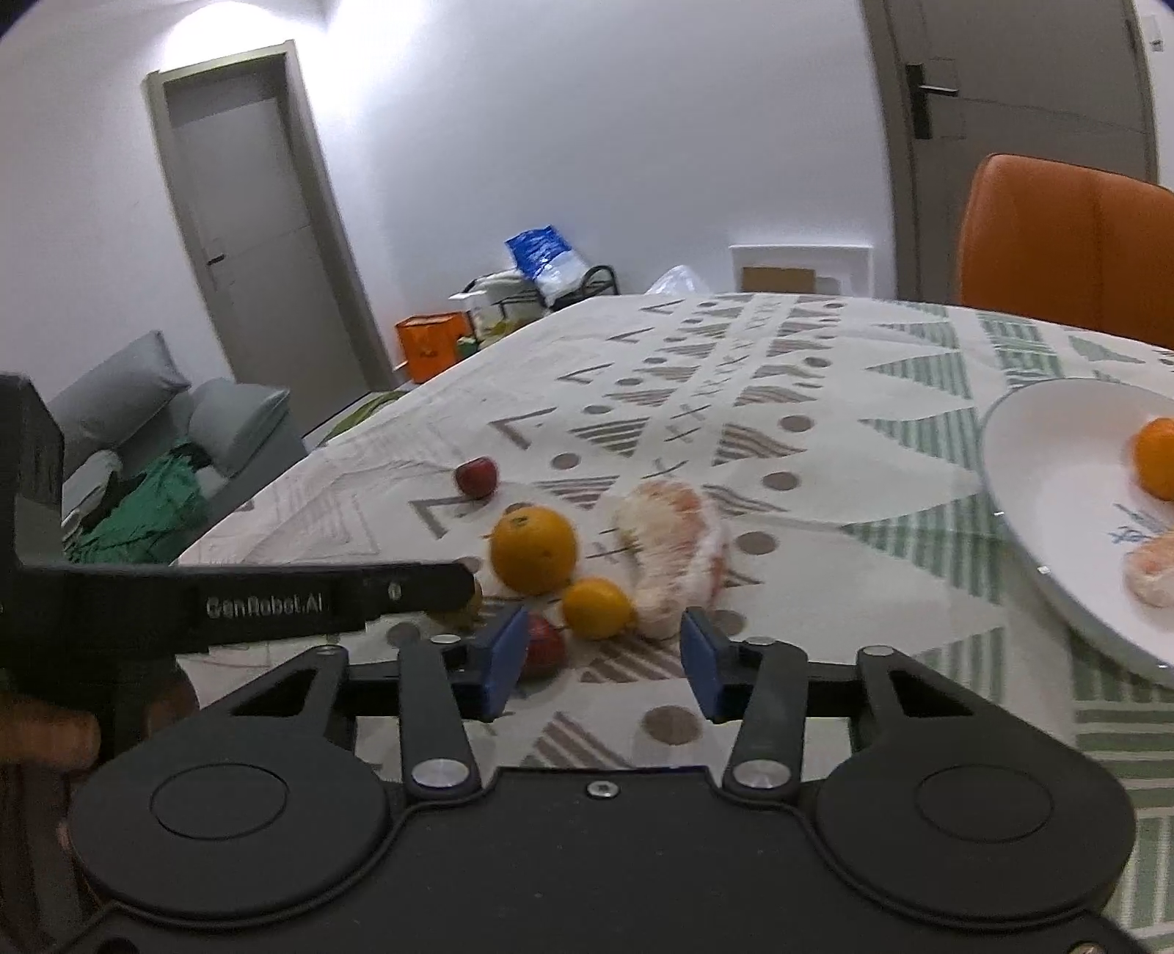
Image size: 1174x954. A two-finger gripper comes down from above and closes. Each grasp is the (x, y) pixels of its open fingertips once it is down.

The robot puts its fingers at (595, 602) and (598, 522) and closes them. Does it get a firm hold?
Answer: No

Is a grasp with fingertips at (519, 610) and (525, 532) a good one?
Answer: Yes

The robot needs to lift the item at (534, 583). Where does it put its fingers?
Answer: [[483, 602], [597, 533]]

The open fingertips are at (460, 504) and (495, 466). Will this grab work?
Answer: Yes

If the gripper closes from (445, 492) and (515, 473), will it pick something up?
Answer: Yes

